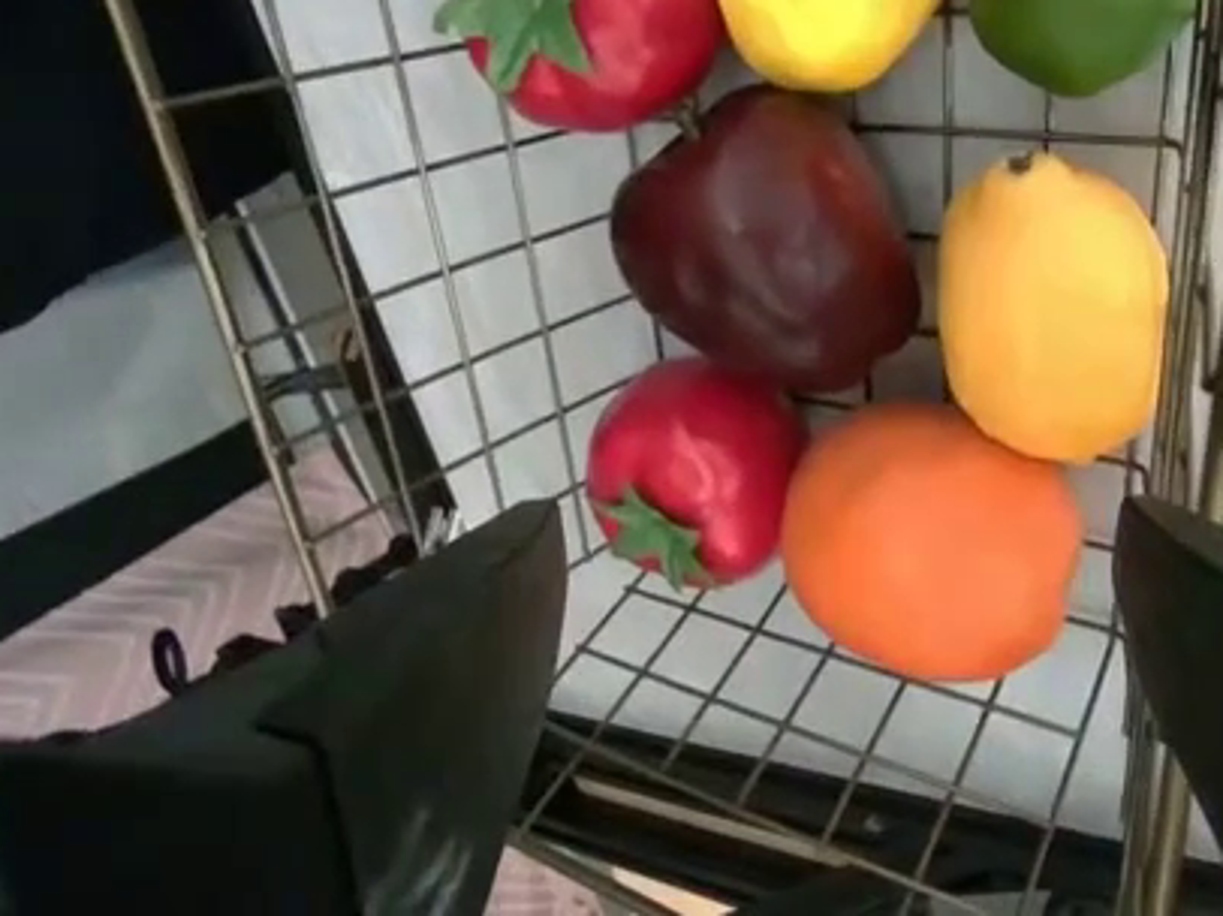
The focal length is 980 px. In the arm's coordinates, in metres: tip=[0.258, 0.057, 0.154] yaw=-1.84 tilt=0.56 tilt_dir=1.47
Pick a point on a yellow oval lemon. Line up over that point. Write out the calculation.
Yellow oval lemon: at (1049, 242)
Going straight down, the gripper lands at: (1105, 263)
Offset right in the image ≈ -0.011 m
Offset up in the image ≈ 0.003 m
Image right, in the arm's axes = (cos(yaw), sin(yaw)) = (cos(-1.84), sin(-1.84)) = (-0.266, -0.964)
Image up, in the arm's axes = (-sin(yaw), cos(yaw)) = (0.964, -0.266)
Move = offset right × image right + offset up × image up = -0.011 × (-0.266, -0.964) + 0.003 × (0.964, -0.266) = (0.006, 0.010) m
Target = tip + move = (0.258, 0.057) + (0.006, 0.010) = (0.264, 0.067) m
Length of the move = √(0.006² + 0.010²) = 0.012 m
Lined up to begin with (within 0.02 m)? 0.012 < 0.02, so yes
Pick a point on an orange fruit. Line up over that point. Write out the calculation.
Orange fruit: at (935, 528)
Going straight down, the gripper lands at: (1105, 263)
Offset right in the image ≈ -0.026 m
Offset up in the image ≈ -0.065 m
Image right, in the arm's axes = (cos(yaw), sin(yaw)) = (cos(-1.84), sin(-1.84)) = (-0.266, -0.964)
Image up, in the arm's axes = (-sin(yaw), cos(yaw)) = (0.964, -0.266)
Move = offset right × image right + offset up × image up = -0.026 × (-0.266, -0.964) + (-0.065) × (0.964, -0.266) = (-0.056, 0.042) m
Target = tip + move = (0.258, 0.057) + (-0.056, 0.042) = (0.202, 0.099) m
Length of the move = √((-0.056)² + 0.042²) = 0.070 m
Lined up to begin with (within 0.02 m)? 0.070 ≥ 0.02, so no
